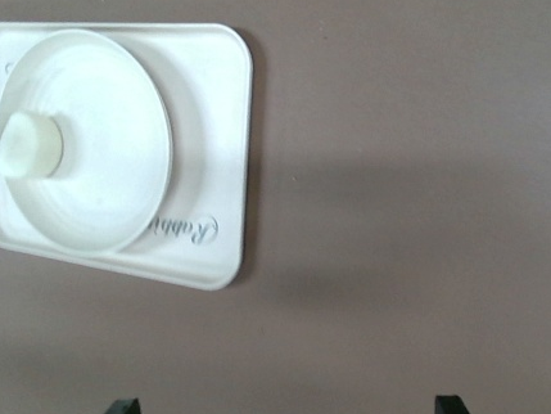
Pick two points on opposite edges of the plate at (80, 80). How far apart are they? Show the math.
Real size ~ 20.0 cm
Edges: (58, 32), (111, 251)
Size in the image = sqrt((111 - 58)**2 + (251 - 32)**2) = 225 px
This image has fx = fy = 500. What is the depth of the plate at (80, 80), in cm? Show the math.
Distance = focal length * real size / size in the image = 500 * 20.0 / 225 = 44.4 cm
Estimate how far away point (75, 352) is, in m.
0.505
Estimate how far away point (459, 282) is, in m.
0.368
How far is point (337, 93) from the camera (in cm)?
37.8
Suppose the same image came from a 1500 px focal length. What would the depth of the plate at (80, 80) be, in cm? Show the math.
Distance = focal length * real size / size in the image = 1500 * 20.0 / 225 = 133.3 cm
